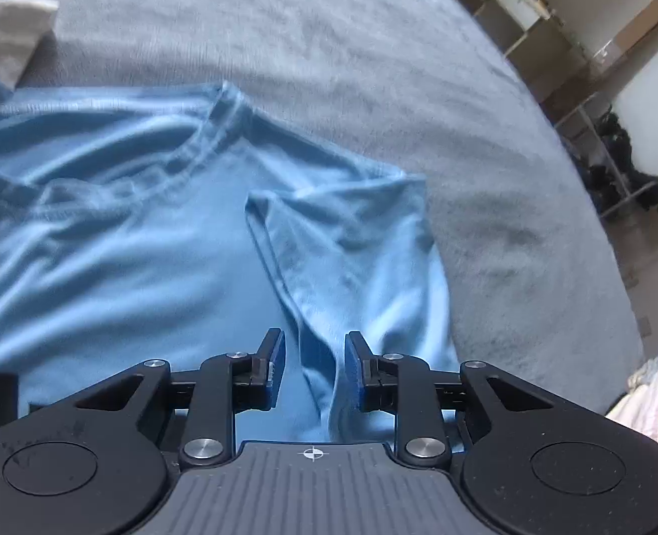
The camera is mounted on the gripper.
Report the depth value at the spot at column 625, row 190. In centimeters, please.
Roughly 106.5 cm from the viewpoint.
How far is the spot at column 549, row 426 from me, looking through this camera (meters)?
I'd estimate 0.064 m.
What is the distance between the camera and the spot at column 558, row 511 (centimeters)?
4.2 cm from the camera.
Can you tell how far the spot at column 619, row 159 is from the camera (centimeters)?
Somewhere near 107.8 cm.
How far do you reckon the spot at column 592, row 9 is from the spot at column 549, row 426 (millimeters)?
Straight line: 1956 mm.
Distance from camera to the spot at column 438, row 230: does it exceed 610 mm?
No
